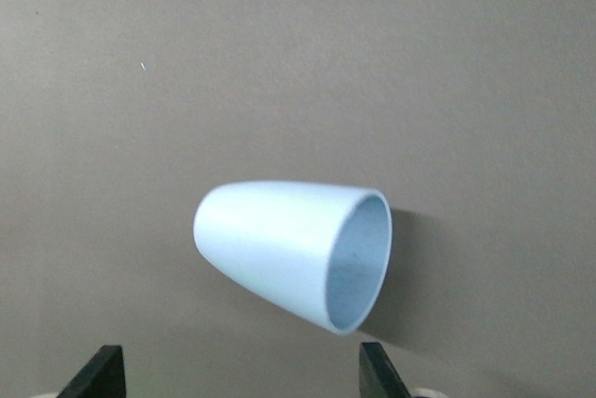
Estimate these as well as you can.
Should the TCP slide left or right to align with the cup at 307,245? right
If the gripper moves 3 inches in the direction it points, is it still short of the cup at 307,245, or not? Nope
